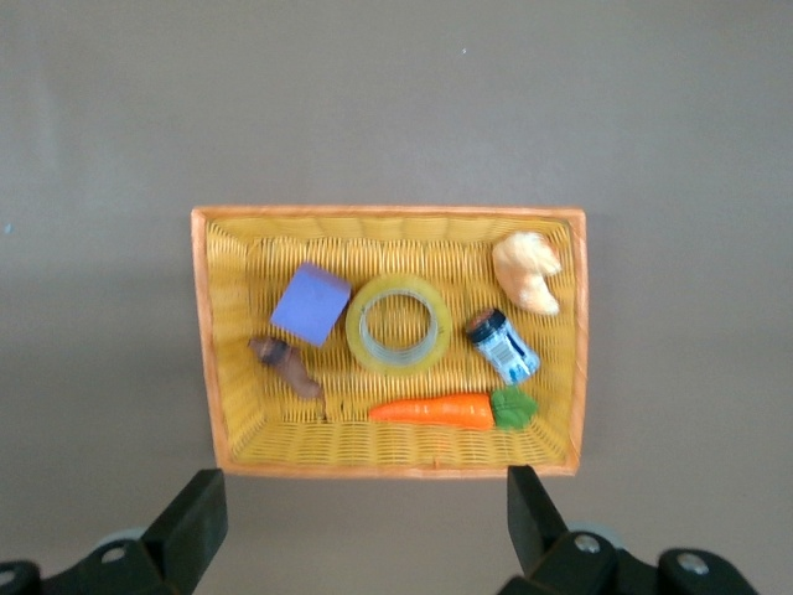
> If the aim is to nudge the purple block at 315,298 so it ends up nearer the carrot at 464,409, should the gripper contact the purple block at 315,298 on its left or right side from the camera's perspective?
Left.
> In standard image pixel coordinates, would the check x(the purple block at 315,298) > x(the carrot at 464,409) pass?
No.
